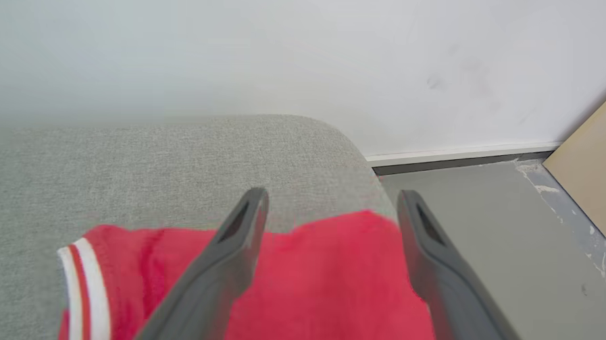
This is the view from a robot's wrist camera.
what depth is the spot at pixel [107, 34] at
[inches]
Somewhere near 15.9 in.

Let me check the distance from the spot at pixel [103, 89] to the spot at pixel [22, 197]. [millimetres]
About 251 mm, straight-line.

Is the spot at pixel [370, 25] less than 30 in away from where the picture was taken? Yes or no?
Yes.

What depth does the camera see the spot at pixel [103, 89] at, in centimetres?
I'd say 46.4 cm.

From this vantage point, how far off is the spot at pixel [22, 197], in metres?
I'd say 0.258 m.

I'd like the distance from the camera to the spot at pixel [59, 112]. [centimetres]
The camera is 47.8 cm from the spot at pixel [59, 112].

